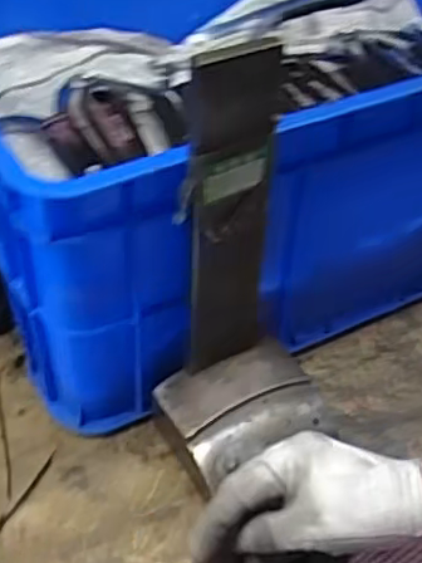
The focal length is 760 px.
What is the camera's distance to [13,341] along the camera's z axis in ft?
1.899

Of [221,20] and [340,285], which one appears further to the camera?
[221,20]

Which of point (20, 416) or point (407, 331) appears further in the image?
point (407, 331)

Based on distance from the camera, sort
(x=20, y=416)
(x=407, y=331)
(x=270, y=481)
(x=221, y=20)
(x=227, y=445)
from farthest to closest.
1. (x=221, y=20)
2. (x=407, y=331)
3. (x=20, y=416)
4. (x=227, y=445)
5. (x=270, y=481)

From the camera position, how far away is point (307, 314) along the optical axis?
1.874 feet

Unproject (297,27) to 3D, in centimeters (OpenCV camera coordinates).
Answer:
(8.3, -24.3, 76.2)

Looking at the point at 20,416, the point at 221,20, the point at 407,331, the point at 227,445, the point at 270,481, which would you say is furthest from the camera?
the point at 221,20

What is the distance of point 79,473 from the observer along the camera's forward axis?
49.3 centimetres

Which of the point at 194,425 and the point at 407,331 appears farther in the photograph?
the point at 407,331

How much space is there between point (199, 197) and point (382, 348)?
255mm

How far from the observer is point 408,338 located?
607 mm

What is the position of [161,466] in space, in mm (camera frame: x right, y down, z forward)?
(-33, 124, 500)

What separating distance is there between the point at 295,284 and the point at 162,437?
0.144 metres

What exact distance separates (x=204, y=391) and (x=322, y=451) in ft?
0.340

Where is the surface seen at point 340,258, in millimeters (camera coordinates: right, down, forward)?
(94, -16, 555)

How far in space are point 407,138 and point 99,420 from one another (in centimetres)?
27.6

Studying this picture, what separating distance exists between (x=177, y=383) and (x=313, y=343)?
136 millimetres

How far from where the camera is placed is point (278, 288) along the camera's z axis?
0.534 metres

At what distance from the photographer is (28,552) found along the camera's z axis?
0.449 metres

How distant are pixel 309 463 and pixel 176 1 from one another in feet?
1.747

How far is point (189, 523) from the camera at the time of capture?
1.537 ft

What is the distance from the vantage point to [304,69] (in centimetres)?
68.9

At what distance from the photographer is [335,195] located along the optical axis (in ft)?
1.647
